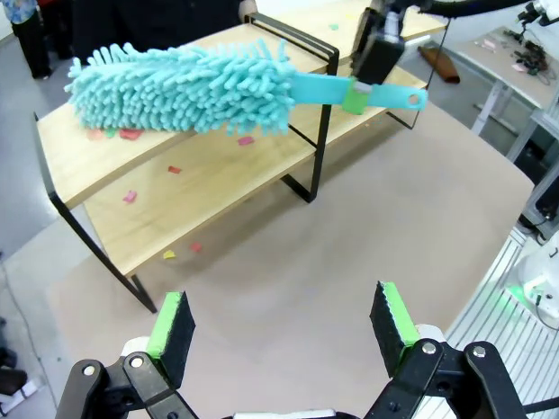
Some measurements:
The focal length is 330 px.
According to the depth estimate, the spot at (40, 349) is one hundred nineteen centimetres from the camera.
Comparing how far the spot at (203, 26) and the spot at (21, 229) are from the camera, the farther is the spot at (21, 229).
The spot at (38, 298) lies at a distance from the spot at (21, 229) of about fifty-two centimetres.
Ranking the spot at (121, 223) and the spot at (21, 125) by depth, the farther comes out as the spot at (21, 125).
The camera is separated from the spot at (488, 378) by seven centimetres.
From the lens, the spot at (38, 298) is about one hundred thirty-three centimetres away.
